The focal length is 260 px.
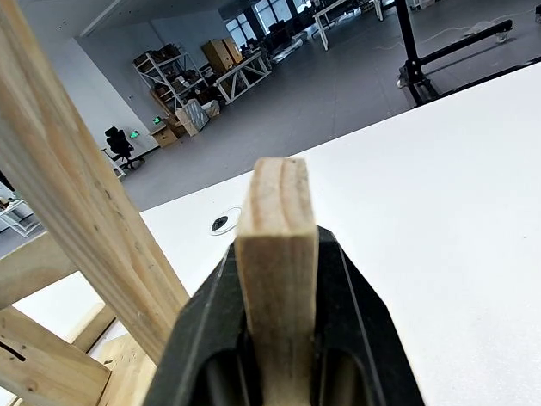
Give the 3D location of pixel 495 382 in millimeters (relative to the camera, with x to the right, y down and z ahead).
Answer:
(106, 84, 113)

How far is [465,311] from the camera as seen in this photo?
14.1 centimetres

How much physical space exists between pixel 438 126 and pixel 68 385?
16.13 inches

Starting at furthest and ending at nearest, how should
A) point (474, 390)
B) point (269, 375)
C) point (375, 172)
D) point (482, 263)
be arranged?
point (375, 172)
point (482, 263)
point (474, 390)
point (269, 375)

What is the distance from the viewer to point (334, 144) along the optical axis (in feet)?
1.213

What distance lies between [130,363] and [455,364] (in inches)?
9.06

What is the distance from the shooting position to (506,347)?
0.121 metres

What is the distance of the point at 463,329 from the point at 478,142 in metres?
0.181

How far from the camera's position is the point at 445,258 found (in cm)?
17.0

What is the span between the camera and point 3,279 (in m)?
0.166

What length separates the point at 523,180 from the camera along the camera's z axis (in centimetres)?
18.4

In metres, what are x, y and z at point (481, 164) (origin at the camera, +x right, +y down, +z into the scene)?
(0.176, -0.032, 0.215)

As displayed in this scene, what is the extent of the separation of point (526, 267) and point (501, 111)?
18.5 centimetres

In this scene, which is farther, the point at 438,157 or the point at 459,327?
the point at 438,157

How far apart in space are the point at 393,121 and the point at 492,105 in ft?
0.326

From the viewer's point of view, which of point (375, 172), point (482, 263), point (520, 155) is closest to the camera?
point (482, 263)

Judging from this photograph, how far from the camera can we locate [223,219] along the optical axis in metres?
0.369

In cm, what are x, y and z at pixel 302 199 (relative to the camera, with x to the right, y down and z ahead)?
(0.8, -0.1, 6.1)

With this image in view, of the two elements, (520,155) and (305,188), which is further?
(520,155)

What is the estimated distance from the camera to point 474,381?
0.117m

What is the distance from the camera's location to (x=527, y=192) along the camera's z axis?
0.176 m

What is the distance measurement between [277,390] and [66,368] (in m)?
0.219

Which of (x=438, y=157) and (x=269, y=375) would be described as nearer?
(x=269, y=375)
